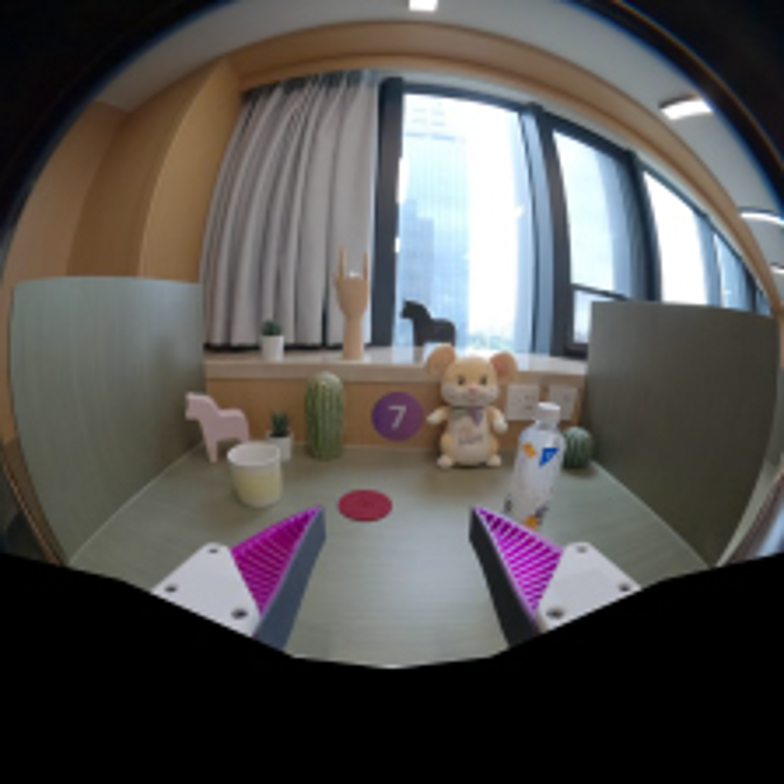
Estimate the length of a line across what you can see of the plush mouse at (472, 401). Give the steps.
True size ≈ 22.0 cm
Endpoints: (472, 358), (472, 463)
Size in pixels = 463 - 358 = 105 px
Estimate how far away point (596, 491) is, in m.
0.49
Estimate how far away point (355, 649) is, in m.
0.22
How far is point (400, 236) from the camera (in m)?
1.15
